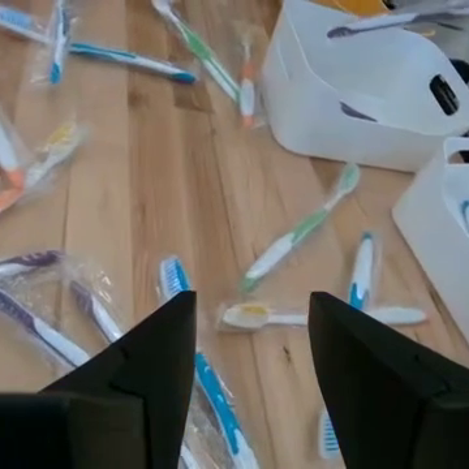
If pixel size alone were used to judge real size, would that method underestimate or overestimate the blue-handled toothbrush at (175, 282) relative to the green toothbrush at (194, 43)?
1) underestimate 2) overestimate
2
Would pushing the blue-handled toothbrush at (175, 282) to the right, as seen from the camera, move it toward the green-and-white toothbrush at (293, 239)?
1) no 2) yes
2
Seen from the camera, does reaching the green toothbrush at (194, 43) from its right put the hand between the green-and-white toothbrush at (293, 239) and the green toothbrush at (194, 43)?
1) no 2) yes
2
